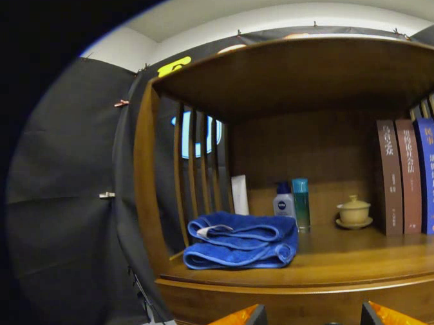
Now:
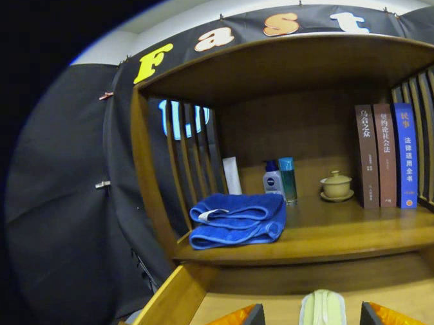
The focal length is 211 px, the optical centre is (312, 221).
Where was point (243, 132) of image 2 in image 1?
[255, 151]
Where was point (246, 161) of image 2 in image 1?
[256, 182]
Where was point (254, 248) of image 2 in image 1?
[260, 273]
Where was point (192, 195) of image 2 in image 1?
[193, 211]
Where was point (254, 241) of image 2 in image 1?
[260, 264]
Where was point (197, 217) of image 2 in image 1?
[195, 233]
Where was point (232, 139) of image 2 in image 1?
[243, 158]
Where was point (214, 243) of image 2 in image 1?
[212, 263]
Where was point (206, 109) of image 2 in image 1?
[219, 123]
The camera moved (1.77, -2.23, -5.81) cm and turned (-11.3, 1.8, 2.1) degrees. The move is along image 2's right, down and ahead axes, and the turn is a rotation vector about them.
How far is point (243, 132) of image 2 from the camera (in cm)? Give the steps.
In image 1: (255, 151)
Lens distortion: too large to triangulate
Estimated depth ≈ 54.9 cm
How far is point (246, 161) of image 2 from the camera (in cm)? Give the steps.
In image 1: (256, 182)
Lens distortion: too large to triangulate
Estimated depth ≈ 58.8 cm
